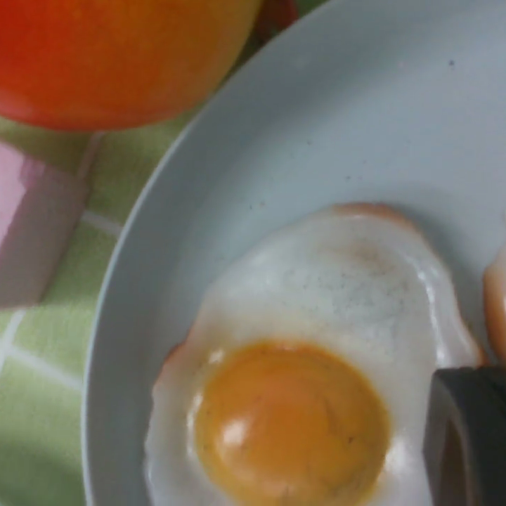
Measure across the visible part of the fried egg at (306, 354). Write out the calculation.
Real span ~ 6.3 cm
Edge pixels: (169, 354), (481, 354)
Apparent span = 481 - 169 = 312 px
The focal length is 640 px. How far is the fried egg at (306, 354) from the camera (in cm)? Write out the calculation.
Depth = focal length * real span / apparent span = 640 * 6.3 / 312 = 12.9 cm
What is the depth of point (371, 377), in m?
0.128
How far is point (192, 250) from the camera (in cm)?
14.1
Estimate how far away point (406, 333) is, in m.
0.126
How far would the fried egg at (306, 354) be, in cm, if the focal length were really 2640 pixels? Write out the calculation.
Depth = focal length * real span / apparent span = 2640 * 6.3 / 312 = 53.3 cm
